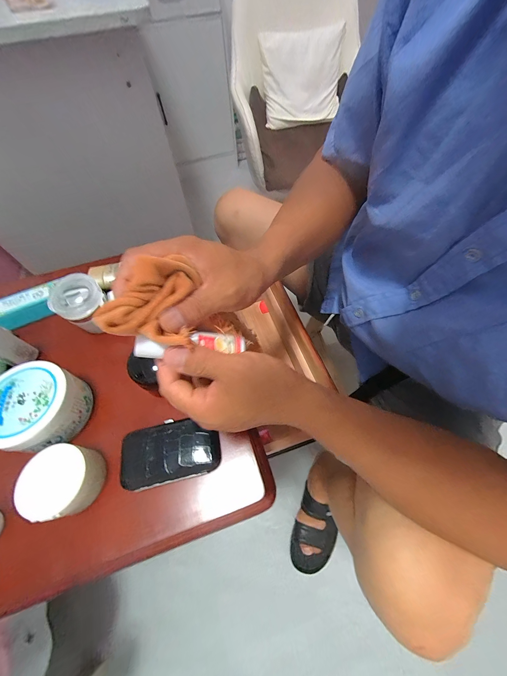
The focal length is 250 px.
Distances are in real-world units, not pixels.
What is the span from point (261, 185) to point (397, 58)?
700 millimetres

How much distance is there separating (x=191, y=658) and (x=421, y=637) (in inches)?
24.84

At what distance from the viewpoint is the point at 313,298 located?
0.55 m

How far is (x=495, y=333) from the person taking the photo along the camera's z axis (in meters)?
0.19

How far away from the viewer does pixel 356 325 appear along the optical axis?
35.1 centimetres

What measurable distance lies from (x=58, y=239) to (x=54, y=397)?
0.67 m

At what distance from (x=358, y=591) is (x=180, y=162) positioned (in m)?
1.88

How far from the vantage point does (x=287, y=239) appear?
283 mm

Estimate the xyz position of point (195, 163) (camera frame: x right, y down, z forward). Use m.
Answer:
(-0.345, -1.032, 1.475)

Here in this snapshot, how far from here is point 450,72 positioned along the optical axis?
0.556 feet

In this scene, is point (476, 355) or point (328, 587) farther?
point (328, 587)

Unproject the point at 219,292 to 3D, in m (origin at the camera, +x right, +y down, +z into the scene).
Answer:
(-0.029, -0.039, 0.211)

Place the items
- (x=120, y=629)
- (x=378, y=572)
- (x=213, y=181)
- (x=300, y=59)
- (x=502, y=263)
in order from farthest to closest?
(x=213, y=181) → (x=300, y=59) → (x=120, y=629) → (x=378, y=572) → (x=502, y=263)

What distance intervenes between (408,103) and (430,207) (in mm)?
78

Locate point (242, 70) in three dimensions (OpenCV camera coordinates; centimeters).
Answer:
(-3.3, -84.3, 78.6)

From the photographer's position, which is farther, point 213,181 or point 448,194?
point 213,181

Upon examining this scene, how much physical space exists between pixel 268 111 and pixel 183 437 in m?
1.13

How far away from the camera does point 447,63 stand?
0.17 metres

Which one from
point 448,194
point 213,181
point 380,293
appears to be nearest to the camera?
point 448,194

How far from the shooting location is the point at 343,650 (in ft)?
1.79

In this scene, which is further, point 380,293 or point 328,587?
point 328,587

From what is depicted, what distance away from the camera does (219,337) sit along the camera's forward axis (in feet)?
0.75

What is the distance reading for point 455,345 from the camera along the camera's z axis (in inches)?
8.60
